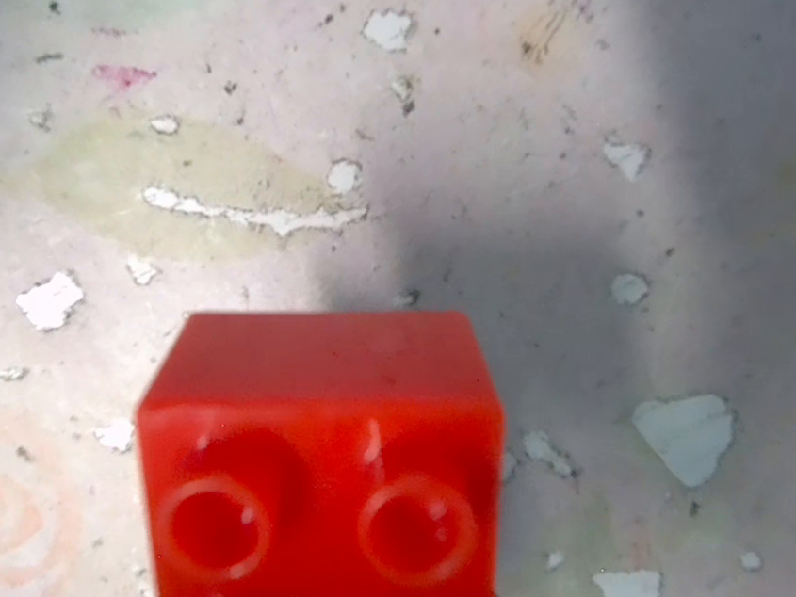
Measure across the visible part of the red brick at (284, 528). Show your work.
Real size ~ 3.3 cm
Edges: (149, 528), (497, 528)
Apparent size = 497 - 149 = 348 px
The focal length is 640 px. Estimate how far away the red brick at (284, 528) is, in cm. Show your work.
Depth = focal length * real size / apparent size = 640 * 3.3 / 348 = 6.1 cm
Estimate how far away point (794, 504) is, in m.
0.130
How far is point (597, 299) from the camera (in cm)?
12.3
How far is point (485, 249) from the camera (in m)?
0.121
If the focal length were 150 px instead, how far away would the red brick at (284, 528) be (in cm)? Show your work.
Depth = focal length * real size / apparent size = 150 * 3.3 / 348 = 1.4 cm
